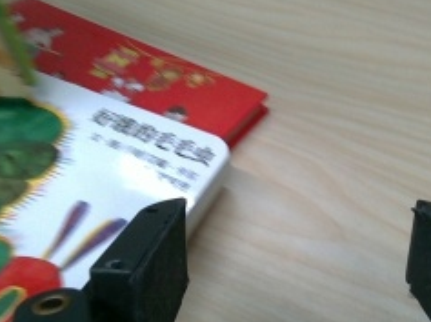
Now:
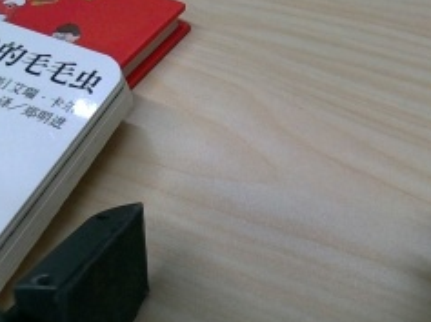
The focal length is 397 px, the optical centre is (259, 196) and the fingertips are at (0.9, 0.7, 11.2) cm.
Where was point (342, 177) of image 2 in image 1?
[398, 240]
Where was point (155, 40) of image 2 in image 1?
[243, 121]
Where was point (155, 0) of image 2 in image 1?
[243, 90]
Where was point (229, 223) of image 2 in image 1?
[306, 272]
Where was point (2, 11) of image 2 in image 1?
[126, 95]
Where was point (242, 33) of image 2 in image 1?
[311, 117]
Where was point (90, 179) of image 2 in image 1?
[197, 232]
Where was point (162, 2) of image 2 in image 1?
[249, 91]
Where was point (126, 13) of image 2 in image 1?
[221, 99]
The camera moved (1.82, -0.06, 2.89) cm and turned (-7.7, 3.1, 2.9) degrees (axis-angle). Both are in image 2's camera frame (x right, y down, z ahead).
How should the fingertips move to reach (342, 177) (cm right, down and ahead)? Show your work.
Match in image 1: (398, 240)
Lens distortion: small
With the camera's turn undone = (398, 240) rotated by (7.7, -3.1, -2.9) degrees = (374, 180)
Parallax in x = 374 − 342 = 32 px
Pixels from centre = 374 − 259 = 115 px
Depth = (focal length × move right − pixels from centre × move ahead) / parallax = (397 × 1.82 − 115 × 2.89) / 32 = (722.54 − 332.35) / 32 = 390.19 / 32 = 12.2 cm
Right of the camera = (x − centre x) × depth / focal length = (342 − 259) × 12.2 / 397 = 2.6 cm
Down from the camera = (y − centre y) × depth / focal length = (177 − 196) × 12.2 / 397 = -0.6 cm
Offset = (right, down, depth) − fingertips = (2.6, -0.6, 12.2) − (0.9, 0.7, 11.2) = (1.7, -1.3, 1.0) cm
Between the fingers? maybe
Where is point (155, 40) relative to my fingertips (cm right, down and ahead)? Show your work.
Match in image 1: (243, 121)
Lens distortion: small
With the camera's turn undone = (243, 121) rotated by (7.7, -3.1, -2.9) degrees = (215, 65)
Parallax in x = 215 − 155 = 60 px
Pixels from centre = 215 − 259 = -44 px
Depth = (focal length × move right − pixels from centre × move ahead) / parallax = (397 × 1.82 − (-44) × 2.89) / 60 = (722.54 − (-127.16)) / 60 = 849.7 / 60 = 14.2 cm
Right of the camera = (x − centre x) × depth / focal length = (155 − 259) × 14.2 / 397 = -3.7 cm
Down from the camera = (y − centre y) × depth / focal length = (40 − 196) × 14.2 / 397 = -5.6 cm
Offset = (right, down, depth) − fingertips = (-3.7, -5.6, 14.2) − (0.9, 0.7, 11.2) = (-4.6, -6.3, 3.0) cm
Between the fingers? no
